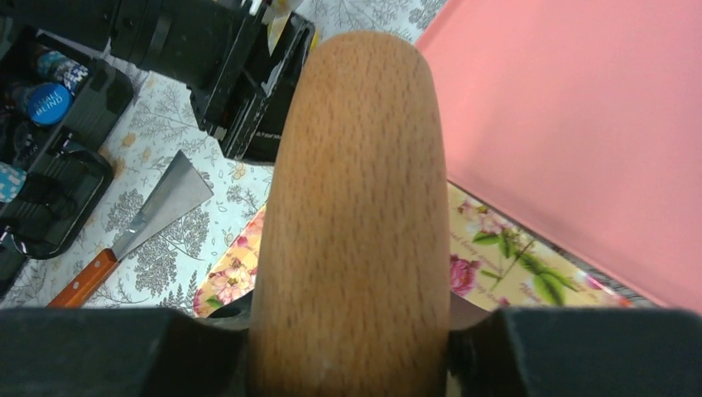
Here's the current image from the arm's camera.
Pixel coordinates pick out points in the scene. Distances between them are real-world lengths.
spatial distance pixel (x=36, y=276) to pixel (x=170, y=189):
21 centimeters
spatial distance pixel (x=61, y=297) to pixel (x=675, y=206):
53 centimeters
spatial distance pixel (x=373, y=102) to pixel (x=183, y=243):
34 centimeters
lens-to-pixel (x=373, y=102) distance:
6 centimeters
